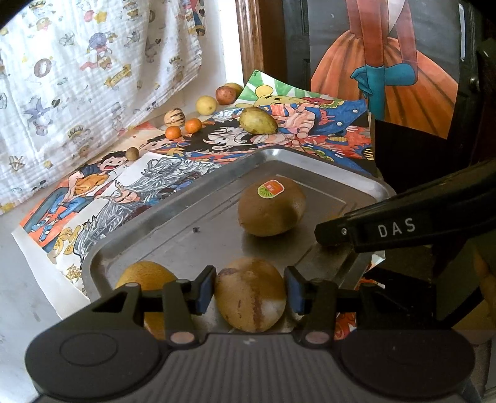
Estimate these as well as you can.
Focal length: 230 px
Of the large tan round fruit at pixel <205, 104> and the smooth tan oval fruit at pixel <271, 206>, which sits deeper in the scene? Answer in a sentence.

Given the large tan round fruit at pixel <205, 104> and the smooth tan oval fruit at pixel <271, 206>, the farther one from the lens is the large tan round fruit.

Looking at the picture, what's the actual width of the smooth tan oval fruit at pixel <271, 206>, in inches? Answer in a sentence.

The true width of the smooth tan oval fruit at pixel <271, 206> is 2.4 inches.

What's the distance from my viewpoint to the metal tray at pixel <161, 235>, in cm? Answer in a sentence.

The camera sees the metal tray at pixel <161, 235> at a depth of 22.5 centimeters.

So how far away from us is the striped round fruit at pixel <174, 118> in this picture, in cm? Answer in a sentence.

From where the picture was taken, the striped round fruit at pixel <174, 118> is about 48.5 centimeters away.

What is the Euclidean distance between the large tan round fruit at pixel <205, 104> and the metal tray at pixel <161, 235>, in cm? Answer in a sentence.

The distance separating the large tan round fruit at pixel <205, 104> and the metal tray at pixel <161, 235> is roughly 44.2 centimeters.

